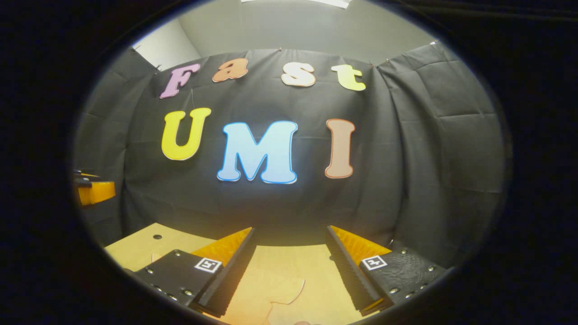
Please verify whether the lens is less than 0.94m from the surface at 342,132. Format: JSON -> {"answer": true}
How far away does the surface at 310,174 sit from the point where this was shot, in meters? Format: JSON -> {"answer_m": 0.640}
What's the distance to the surface at 190,221 from the camera position, in meters? Format: JSON -> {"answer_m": 0.584}
quick q: the surface at 186,134 under 0.3m from the cam? Format: JSON -> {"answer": false}
depth of the surface at 331,196
Measure in meters. Format: JSON -> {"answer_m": 0.639}
From the camera, how far is the surface at 284,179, in meters? Format: JSON -> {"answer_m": 0.628}
distance camera the surface at 274,178
Measure in meters. Format: JSON -> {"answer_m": 0.627}
